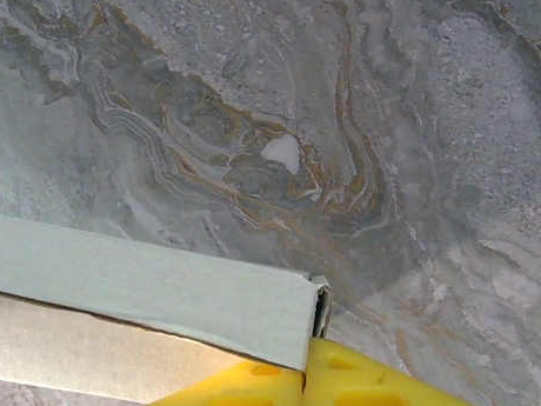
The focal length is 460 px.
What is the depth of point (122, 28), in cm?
26.1
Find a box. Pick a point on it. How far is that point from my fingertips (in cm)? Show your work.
Where the fingertips would meet: at (303, 367), depth ≈ 9.3 cm
Box: at (140, 339), depth ≈ 9.4 cm
Forward = object depth - fingertip depth = 9.4 - 9.3 = 0.1 cm
Right of the fingertips ≈ -3.3 cm
Down from the fingertips ≈ -0.5 cm
Distance = √(forward² + right² + down²) = √(0.1² + (-3.3)² + (-0.5)²) = 3.3 cm
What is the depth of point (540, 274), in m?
0.223
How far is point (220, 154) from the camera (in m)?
0.242
